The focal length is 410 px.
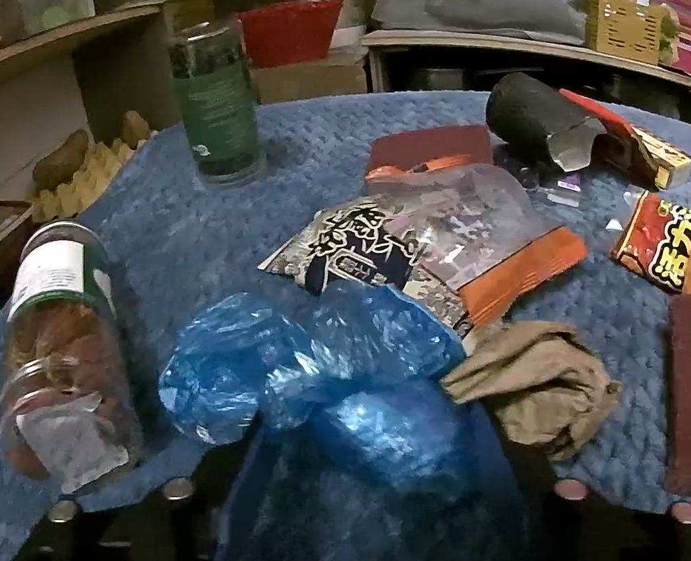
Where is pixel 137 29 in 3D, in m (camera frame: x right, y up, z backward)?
(-0.393, 0.473, -0.597)

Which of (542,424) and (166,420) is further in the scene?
(166,420)

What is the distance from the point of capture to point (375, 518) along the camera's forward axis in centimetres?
10.8

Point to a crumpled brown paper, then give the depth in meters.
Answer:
[533, 390], 0.112 meters

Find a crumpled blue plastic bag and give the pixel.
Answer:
(306,363)

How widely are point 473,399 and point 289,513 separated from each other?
6.6 cm

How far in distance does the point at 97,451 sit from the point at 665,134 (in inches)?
21.42

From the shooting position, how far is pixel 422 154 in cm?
26.4

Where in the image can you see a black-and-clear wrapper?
(406, 250)

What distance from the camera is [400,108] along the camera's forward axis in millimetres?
384

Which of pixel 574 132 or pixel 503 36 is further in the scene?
pixel 503 36

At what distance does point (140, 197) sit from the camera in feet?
1.03

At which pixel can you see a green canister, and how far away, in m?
(215, 102), 0.258 m

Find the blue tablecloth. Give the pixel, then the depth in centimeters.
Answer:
(172, 229), 26.2 centimeters

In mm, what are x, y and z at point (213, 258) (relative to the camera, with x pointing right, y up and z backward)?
(-76, 14, -231)

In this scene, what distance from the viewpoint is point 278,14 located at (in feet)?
2.10

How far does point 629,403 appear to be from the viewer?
0.407 feet

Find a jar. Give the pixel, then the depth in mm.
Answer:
[59,363], 120 mm

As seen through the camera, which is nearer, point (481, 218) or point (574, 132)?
point (481, 218)

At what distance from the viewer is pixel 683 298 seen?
12.8cm

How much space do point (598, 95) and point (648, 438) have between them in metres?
0.86

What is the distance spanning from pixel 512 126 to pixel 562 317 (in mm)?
152

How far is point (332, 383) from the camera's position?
11.3 cm
